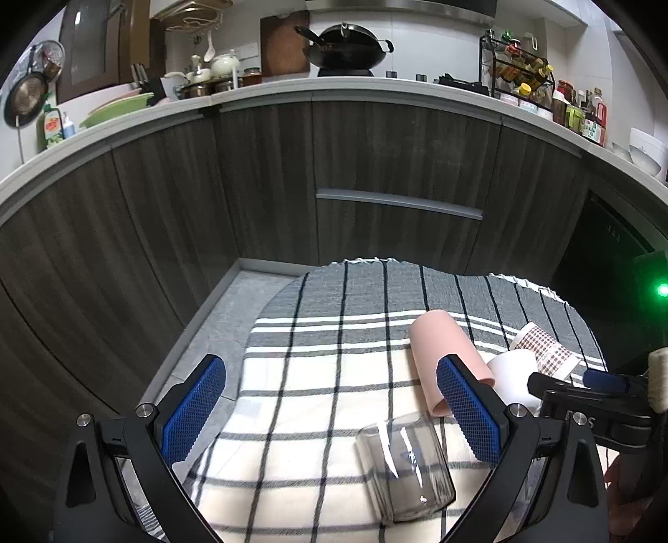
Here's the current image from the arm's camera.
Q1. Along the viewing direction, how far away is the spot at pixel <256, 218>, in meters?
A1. 0.982

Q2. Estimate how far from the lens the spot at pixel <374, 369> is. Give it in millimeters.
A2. 287

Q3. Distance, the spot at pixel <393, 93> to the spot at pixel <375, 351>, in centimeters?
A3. 70.5

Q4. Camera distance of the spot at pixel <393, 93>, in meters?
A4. 0.581

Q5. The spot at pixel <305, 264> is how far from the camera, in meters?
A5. 1.083

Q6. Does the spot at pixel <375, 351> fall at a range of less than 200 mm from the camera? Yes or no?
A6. no

